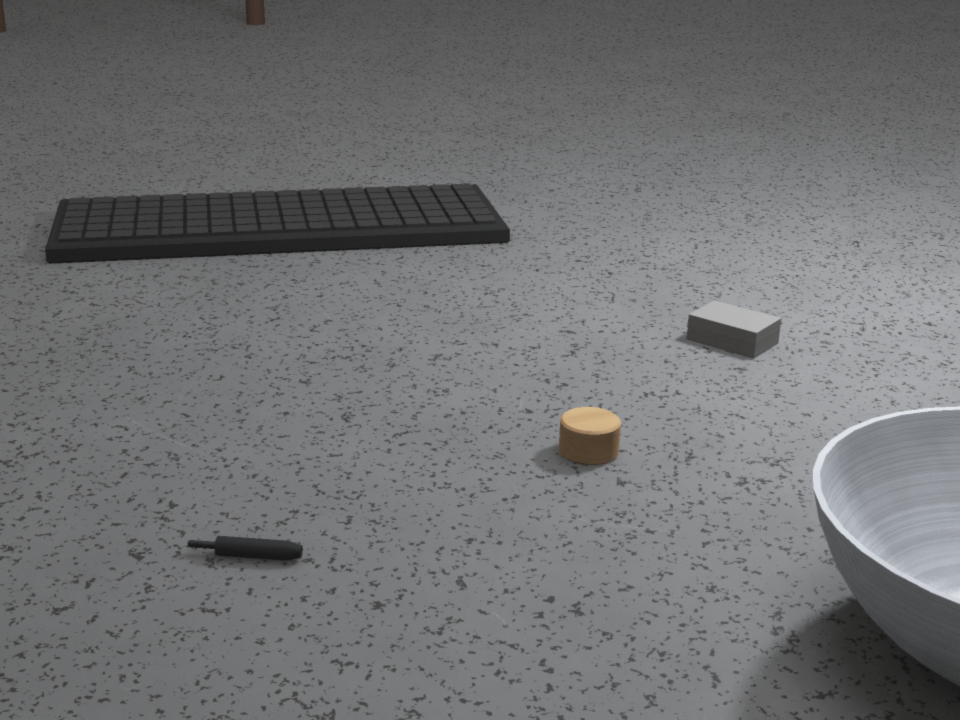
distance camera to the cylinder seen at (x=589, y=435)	70 cm.
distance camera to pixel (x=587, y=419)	72 cm.
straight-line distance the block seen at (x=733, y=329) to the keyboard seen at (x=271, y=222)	39 cm.
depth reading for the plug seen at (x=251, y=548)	61 cm.
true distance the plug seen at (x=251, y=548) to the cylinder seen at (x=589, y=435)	19 cm.
